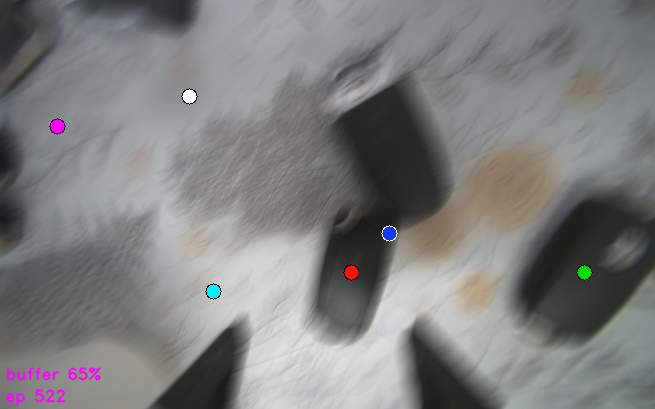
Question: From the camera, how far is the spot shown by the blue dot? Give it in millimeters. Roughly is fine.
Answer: 112

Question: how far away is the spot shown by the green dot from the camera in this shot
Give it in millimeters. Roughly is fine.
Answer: 103

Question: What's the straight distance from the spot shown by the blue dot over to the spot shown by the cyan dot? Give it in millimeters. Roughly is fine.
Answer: 116

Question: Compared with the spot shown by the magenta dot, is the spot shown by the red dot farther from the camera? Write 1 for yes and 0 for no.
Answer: 0

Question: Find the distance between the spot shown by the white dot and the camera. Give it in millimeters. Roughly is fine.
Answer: 135

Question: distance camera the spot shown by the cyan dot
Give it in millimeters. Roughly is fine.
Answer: 147

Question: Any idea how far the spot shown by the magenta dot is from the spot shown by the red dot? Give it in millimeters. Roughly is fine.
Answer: 207

